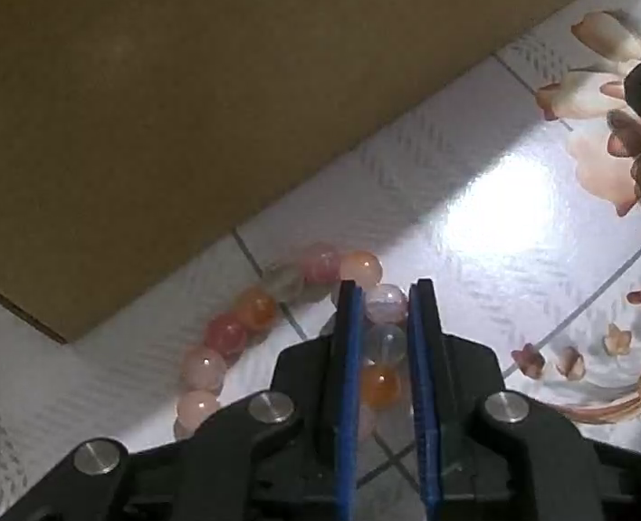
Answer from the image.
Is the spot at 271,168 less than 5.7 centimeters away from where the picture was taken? No
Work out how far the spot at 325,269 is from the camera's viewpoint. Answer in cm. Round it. About 14 centimeters
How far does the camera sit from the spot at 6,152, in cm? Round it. About 7 centimeters
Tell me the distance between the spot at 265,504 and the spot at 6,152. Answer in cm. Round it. About 6 centimeters
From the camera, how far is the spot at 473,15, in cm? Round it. About 13 centimeters
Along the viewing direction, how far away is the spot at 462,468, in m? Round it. About 0.07 meters
